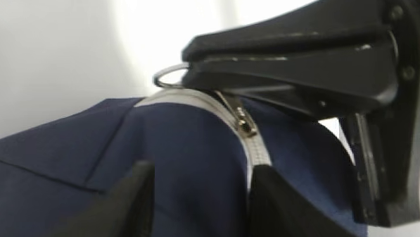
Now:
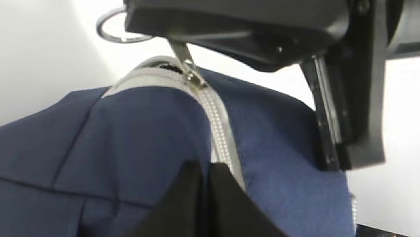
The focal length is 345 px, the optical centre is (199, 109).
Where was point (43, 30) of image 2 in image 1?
[84, 43]
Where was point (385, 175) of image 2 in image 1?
hidden
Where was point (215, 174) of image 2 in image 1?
on the gripper
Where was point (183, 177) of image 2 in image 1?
on the gripper
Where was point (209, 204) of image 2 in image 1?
on the gripper
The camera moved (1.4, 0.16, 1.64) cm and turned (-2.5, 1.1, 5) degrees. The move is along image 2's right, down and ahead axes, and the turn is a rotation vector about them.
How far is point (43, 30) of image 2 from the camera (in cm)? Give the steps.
Same point in image 1: (84, 43)
Lens distortion: small
With the camera's turn undone = (84, 43) rotated by (2.5, -1.1, -5) degrees = (69, 38)
Parallax in x = 69 - 43 = 26 px
Pixels from centre = 69 - 199 = -130 px
Depth = (focal length * move right - pixels from centre * move ahead) / parallax = (345 * 1.4 - (-130) * 1.64) / 26 = (483 - (-213.2)) / 26 = 696.2 / 26 = 26.8 cm
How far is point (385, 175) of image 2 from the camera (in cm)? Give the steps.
Same point in image 1: hidden, so can't triangulate
Depth by eye ~ 68.3 cm
